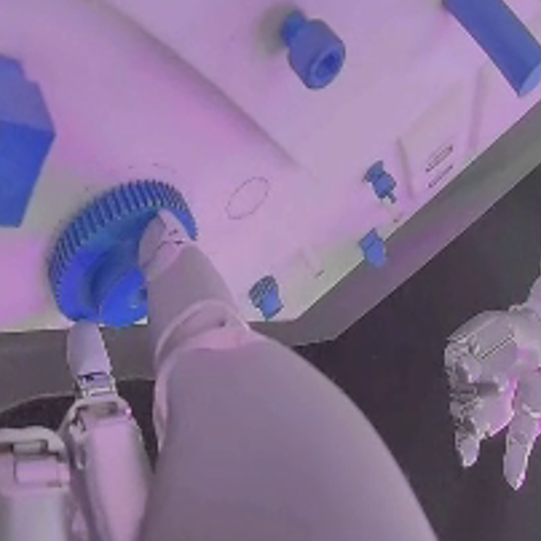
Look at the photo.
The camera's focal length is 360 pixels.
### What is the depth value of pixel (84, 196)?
Roughly 10.7 centimetres from the viewpoint.

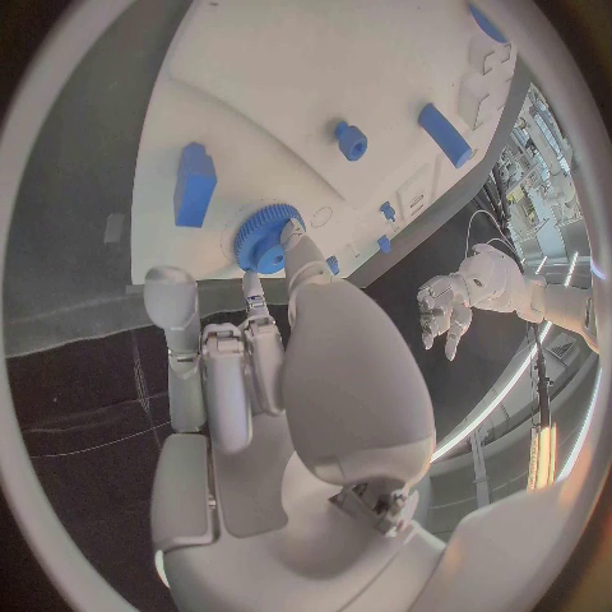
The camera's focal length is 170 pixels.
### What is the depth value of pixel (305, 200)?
Roughly 12.4 centimetres from the viewpoint.

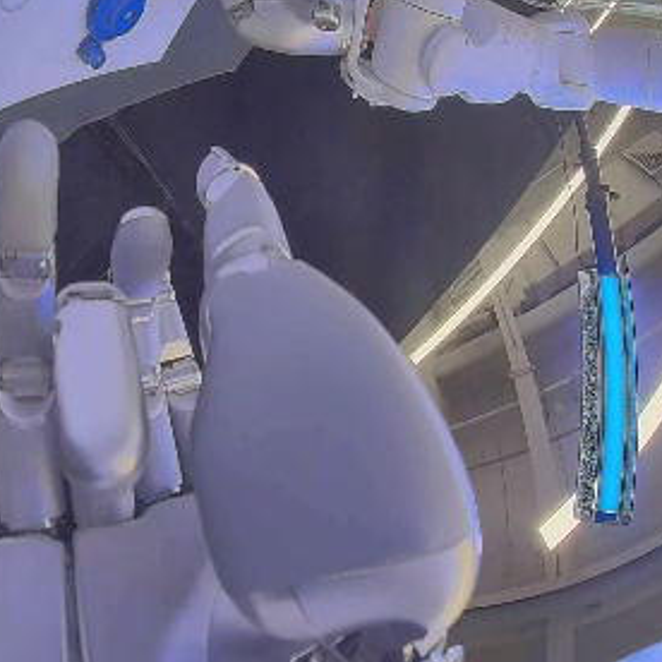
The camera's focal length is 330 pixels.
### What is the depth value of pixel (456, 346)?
Roughly 323.0 centimetres from the viewpoint.

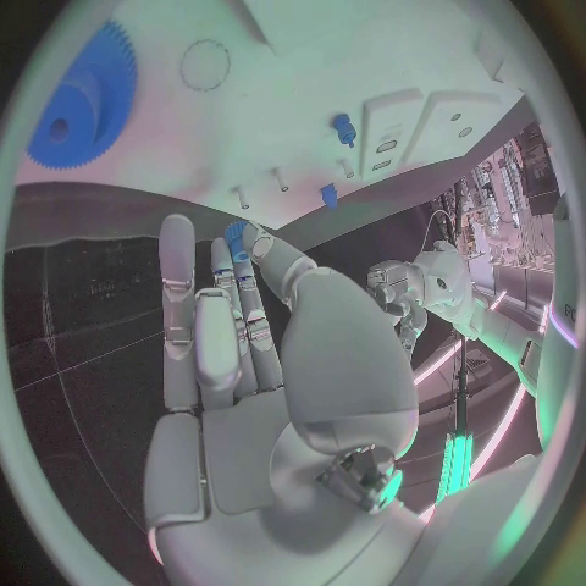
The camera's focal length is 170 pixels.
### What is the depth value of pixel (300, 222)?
Roughly 33.0 centimetres from the viewpoint.

